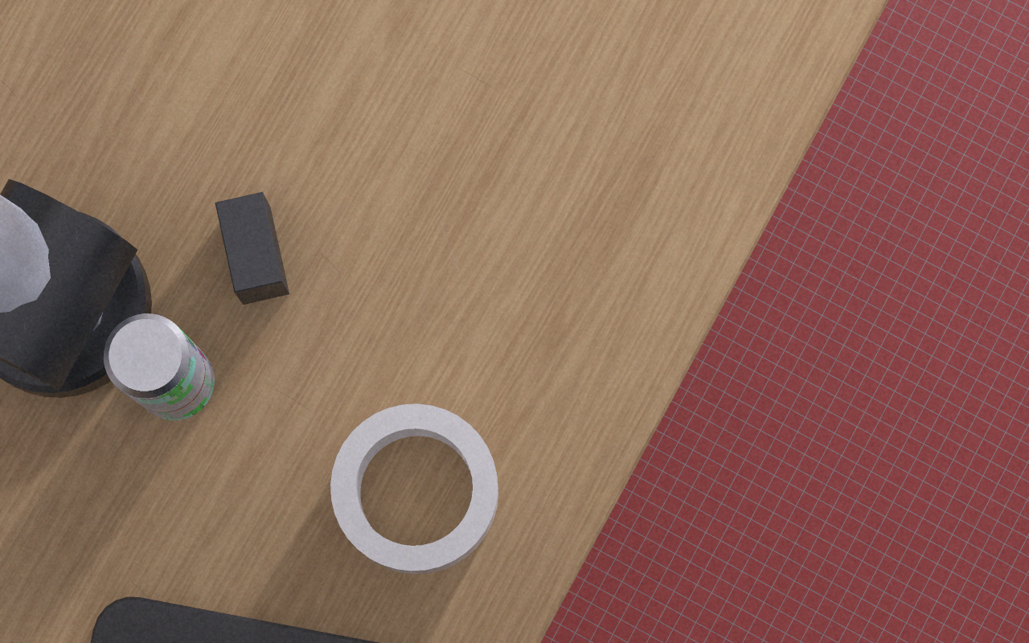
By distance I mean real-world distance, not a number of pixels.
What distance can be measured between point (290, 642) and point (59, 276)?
11.35 inches

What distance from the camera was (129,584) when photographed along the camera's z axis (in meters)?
1.598

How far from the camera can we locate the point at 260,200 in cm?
158.3

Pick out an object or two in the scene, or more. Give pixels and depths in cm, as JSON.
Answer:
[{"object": "box", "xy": [252, 248], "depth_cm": 157.8}]

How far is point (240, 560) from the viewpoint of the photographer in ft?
5.250

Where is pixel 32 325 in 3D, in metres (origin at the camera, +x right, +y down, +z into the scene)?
(-0.298, 0.003, 1.490)

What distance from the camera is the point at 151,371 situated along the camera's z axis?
148.4cm

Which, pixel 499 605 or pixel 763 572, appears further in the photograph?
pixel 763 572

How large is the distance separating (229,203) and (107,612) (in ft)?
0.921

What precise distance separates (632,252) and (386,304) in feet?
0.558

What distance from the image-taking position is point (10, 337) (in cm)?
148.5

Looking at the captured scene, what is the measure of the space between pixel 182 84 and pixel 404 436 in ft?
0.943

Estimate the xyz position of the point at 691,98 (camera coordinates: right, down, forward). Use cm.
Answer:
(12.1, -15.2, 164.6)

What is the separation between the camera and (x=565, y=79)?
1.648 meters

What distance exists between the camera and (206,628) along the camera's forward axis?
1.584 meters

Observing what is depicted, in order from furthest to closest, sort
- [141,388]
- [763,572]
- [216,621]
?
[763,572], [216,621], [141,388]

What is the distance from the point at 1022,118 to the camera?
2328 mm

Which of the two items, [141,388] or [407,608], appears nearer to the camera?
[141,388]
